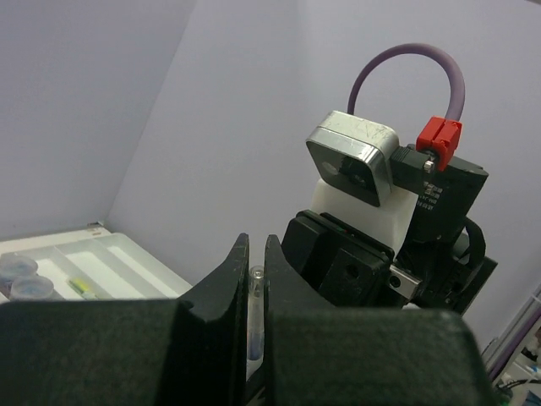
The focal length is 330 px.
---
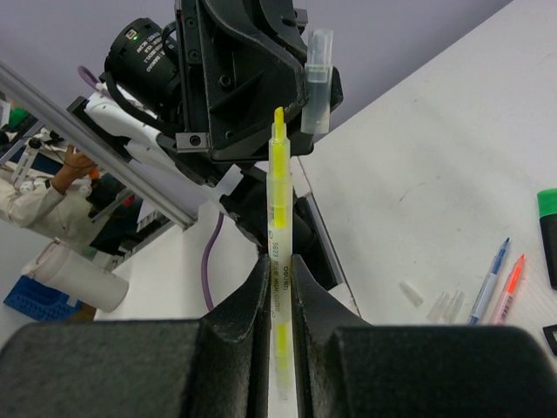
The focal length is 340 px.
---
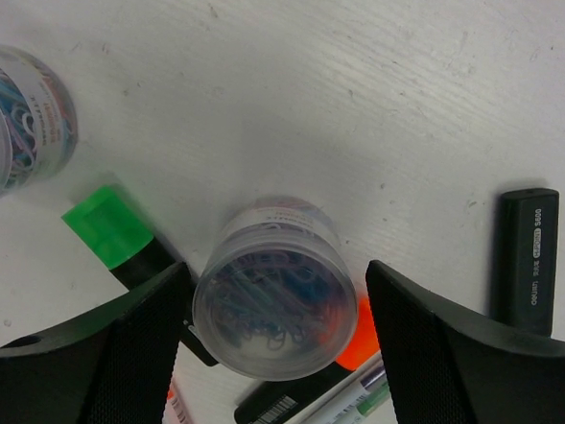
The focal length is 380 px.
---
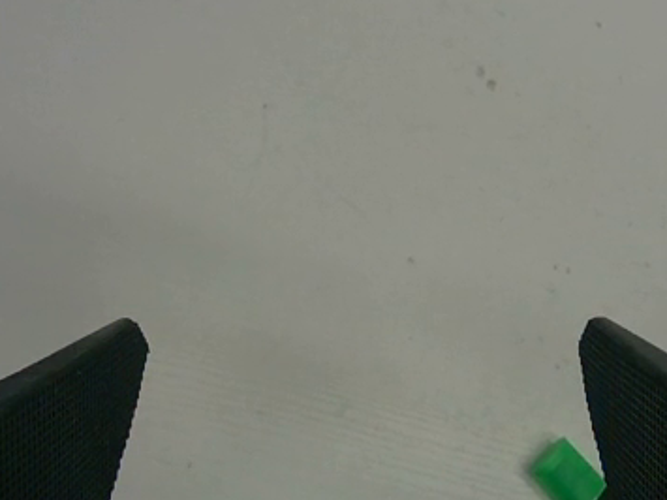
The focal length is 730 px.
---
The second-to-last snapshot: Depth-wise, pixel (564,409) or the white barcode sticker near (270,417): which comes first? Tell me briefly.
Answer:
Pixel (564,409) is closest.
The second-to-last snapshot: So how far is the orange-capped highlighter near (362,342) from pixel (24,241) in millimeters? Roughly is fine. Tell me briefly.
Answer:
About 171 mm.
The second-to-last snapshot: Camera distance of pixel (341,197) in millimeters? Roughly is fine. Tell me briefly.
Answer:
Depth: 173 mm.
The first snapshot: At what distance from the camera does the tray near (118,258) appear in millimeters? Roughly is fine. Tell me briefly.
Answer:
Maybe 785 mm.
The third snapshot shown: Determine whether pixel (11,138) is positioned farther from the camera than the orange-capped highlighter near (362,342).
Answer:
No
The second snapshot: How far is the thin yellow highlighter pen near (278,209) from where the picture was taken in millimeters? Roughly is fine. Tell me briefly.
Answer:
That's 130 mm.
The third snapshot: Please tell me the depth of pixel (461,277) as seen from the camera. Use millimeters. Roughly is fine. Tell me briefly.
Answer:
Approximately 187 mm.
